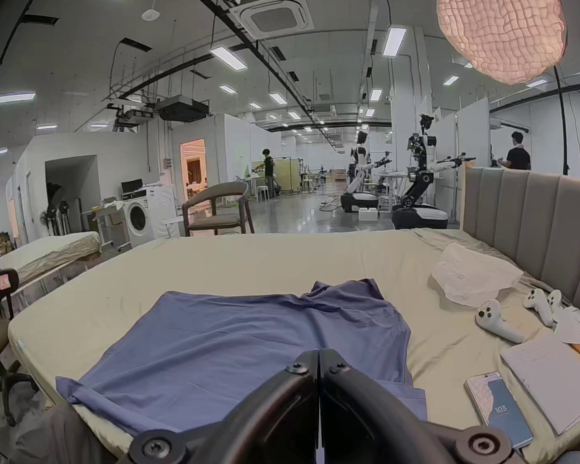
Camera distance of the phone at column 498, row 409? about 0.6ft
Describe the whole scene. A dark gripper reaches over a bed with a cream sheet, where a blue-purple garment or cloth is spread out. A phone, white handheld controllers, a notebook-like item and a crumpled white sheet of material lie on the right near a padded headboard. Behind the bed are a wooden chair, a washing machine, several robots and a couple of people in a bright, open room.
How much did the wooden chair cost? I can't tell the chair's price from a photo.
Give an estimate of the distance between the white plastic bag at column 472, row 275 and the surface at column 278, row 73. about 24.0ft
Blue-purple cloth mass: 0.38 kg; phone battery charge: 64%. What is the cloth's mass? The cloth's mass is 0.38 kg.
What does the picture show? A blue-purple cloth lies on a cream-covered bed in front of a dark gripper, with robots and furniture in a large indoor space behind.
